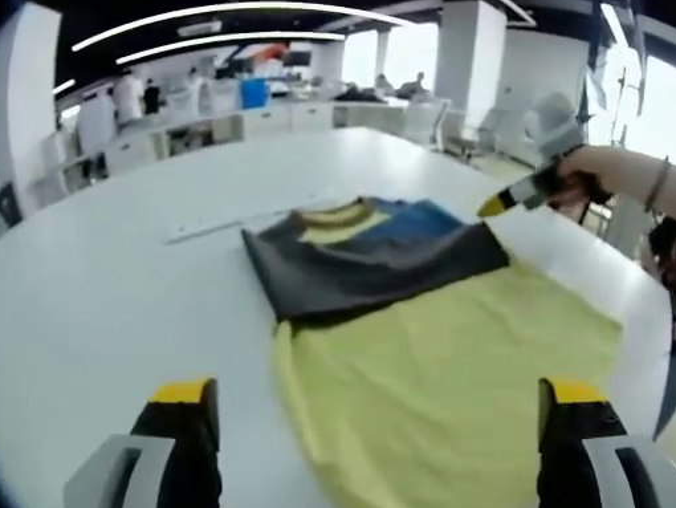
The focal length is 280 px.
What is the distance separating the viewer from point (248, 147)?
0.796 meters

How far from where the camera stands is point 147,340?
0.223 m

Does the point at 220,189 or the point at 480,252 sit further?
the point at 220,189

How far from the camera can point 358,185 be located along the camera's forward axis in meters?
0.533

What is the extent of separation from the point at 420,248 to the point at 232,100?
2.236m

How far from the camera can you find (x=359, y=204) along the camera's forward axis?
445 mm

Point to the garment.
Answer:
[419,336]

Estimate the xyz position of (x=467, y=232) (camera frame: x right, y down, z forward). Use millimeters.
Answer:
(177, -31, 358)

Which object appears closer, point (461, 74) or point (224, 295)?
point (224, 295)

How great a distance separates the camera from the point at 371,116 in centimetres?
277.1

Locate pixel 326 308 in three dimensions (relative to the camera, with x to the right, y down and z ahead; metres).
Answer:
(-0.011, 0.048, 0.249)

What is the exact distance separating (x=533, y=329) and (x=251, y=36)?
720.8 cm

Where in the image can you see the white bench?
(101, 283)

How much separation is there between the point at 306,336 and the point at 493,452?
180mm

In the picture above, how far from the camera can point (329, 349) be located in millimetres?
226

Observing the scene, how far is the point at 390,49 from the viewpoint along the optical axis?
478.6 centimetres

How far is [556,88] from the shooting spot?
8.818 ft

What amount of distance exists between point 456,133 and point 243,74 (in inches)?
170.46

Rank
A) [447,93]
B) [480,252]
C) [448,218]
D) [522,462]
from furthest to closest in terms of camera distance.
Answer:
[447,93] > [448,218] > [480,252] > [522,462]
